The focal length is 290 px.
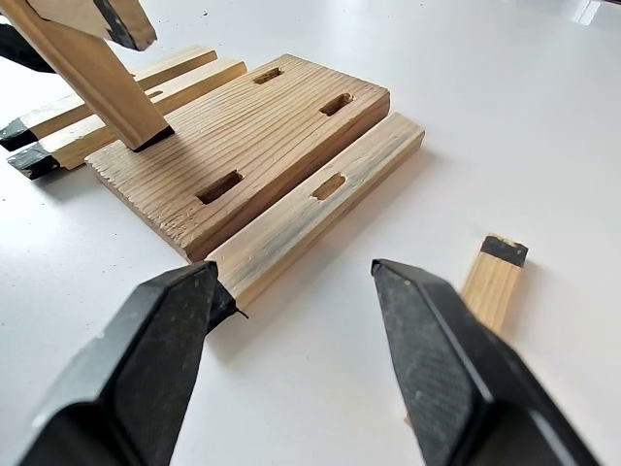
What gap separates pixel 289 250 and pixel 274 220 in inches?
0.91

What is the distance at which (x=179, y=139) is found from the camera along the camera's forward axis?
22.1 centimetres

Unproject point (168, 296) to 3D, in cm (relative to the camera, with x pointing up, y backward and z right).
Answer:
(-1.1, -7.0, -3.2)

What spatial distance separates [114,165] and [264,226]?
12.3 cm

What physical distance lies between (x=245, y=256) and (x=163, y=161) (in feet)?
0.341

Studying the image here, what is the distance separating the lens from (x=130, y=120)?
7.85 inches

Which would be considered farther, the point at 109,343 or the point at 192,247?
the point at 192,247

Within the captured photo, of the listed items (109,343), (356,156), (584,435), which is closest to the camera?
(109,343)

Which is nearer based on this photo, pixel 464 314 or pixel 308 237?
pixel 464 314

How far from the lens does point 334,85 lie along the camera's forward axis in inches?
10.01

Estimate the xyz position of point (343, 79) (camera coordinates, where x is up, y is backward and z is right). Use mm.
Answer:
(149, -259, 34)

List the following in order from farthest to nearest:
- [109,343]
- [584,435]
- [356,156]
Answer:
[356,156], [584,435], [109,343]

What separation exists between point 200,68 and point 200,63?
0.022 metres

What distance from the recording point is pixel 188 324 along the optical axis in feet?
0.259

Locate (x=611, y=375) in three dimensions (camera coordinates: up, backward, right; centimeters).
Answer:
(-6.2, -14.2, 15.1)

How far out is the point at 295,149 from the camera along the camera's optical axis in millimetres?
208

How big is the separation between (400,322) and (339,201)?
11.8 centimetres

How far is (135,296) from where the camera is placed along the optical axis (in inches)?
2.71

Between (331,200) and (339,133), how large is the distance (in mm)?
66

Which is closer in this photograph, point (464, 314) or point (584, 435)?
point (464, 314)

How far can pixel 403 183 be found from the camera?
0.223 meters

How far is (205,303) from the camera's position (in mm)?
92

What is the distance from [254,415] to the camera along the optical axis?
13.4 cm
